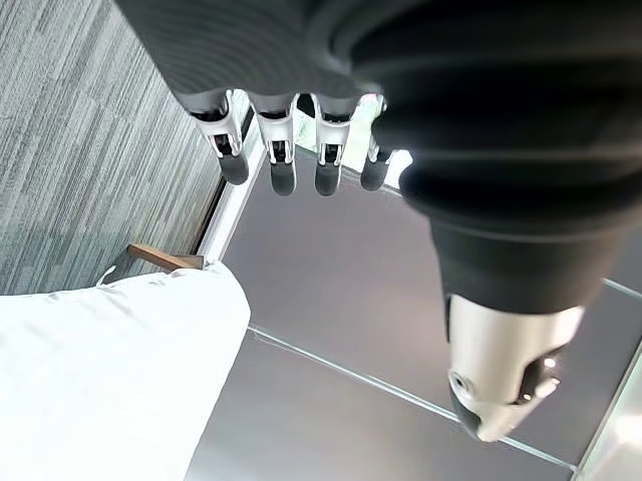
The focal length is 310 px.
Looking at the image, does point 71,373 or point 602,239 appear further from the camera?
point 71,373

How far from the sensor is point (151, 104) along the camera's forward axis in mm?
957

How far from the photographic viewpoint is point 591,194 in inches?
2.51

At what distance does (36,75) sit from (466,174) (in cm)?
90.1

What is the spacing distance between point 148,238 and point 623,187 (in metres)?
1.40

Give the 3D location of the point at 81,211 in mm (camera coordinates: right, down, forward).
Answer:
(-685, -129, 883)

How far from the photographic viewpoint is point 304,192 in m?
1.76

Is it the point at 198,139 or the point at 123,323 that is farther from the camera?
the point at 198,139

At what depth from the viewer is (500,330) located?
0.10 metres

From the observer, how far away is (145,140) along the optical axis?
3.274 feet

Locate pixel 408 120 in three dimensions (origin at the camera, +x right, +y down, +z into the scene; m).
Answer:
(0.018, -0.030, 0.069)

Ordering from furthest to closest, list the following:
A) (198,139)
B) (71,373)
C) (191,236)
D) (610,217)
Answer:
(191,236), (198,139), (71,373), (610,217)

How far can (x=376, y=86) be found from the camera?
69 mm

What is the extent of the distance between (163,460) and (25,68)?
30.51 inches

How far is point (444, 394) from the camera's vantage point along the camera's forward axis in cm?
184.5

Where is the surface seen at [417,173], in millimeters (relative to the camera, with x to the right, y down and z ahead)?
(23, -22, 81)

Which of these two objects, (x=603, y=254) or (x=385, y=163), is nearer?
(x=603, y=254)

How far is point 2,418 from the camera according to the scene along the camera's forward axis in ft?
0.96

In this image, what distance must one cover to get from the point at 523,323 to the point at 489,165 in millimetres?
51

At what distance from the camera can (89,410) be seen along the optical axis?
0.37 metres

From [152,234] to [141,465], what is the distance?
0.99 metres

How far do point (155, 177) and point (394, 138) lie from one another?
124.5cm

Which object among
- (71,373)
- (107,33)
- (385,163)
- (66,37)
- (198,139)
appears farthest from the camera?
(198,139)
